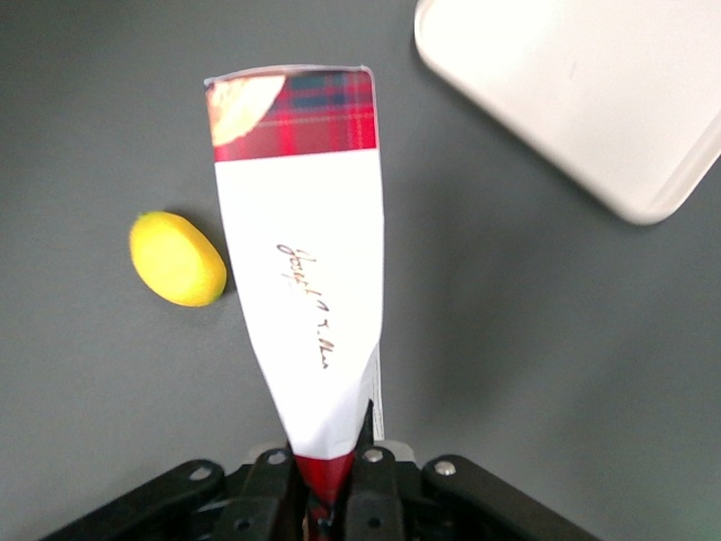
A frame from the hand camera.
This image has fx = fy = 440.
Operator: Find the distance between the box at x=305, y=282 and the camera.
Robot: Around 10.2 centimetres.
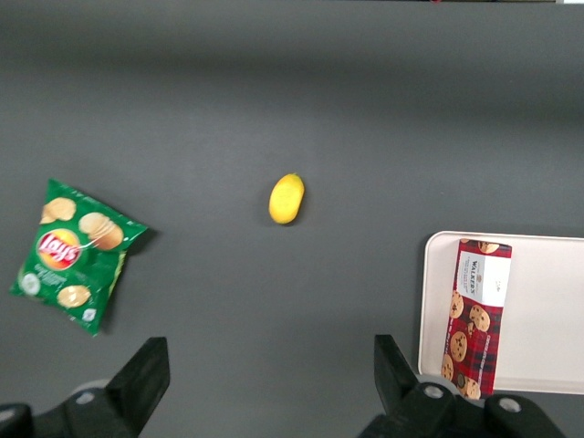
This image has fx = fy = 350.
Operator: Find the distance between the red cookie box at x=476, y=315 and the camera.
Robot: Around 53.1 centimetres.
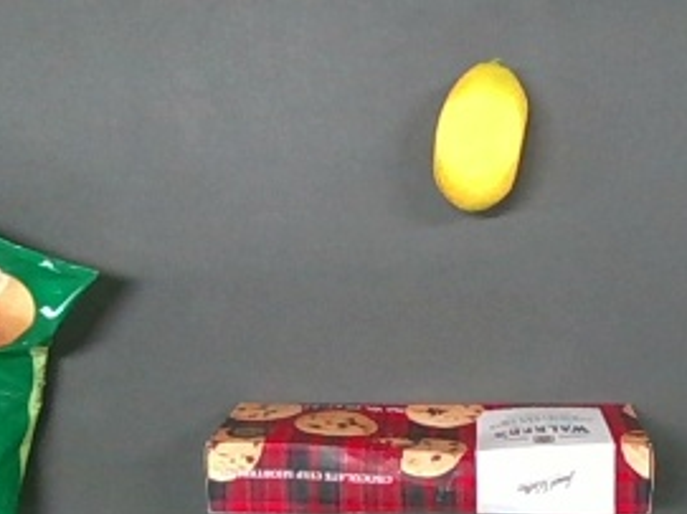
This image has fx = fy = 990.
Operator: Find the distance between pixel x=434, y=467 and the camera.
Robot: Around 50.1 centimetres.
